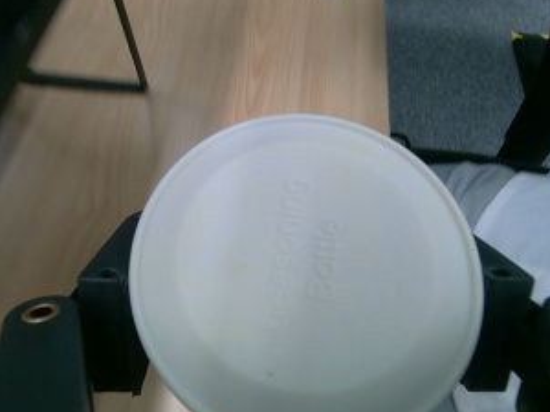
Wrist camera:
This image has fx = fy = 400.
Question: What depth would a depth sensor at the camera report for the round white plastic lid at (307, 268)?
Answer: 3.0 in

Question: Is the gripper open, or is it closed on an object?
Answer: Closed on an object

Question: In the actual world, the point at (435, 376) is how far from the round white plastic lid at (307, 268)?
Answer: 1.1 in

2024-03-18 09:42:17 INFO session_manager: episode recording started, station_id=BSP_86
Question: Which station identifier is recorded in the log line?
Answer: The station identifier recorded in the log line is BSP_86.

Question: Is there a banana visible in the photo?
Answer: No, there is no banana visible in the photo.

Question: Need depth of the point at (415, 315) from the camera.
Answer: 2.9 in

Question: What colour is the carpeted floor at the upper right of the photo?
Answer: Bluish grey

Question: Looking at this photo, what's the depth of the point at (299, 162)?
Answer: 3.3 in

